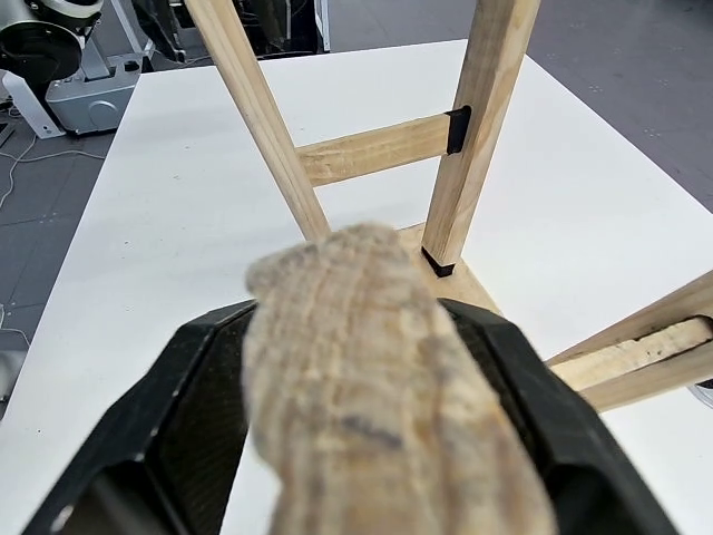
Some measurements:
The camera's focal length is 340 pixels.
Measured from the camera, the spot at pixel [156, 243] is 15 inches away.
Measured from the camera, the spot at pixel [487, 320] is 3 inches away.
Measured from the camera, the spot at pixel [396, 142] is 8 inches away.
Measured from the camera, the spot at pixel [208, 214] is 16 inches away.
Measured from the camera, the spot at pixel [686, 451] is 9 inches away.
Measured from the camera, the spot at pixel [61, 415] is 10 inches away.
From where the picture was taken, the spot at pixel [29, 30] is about 11 inches away.
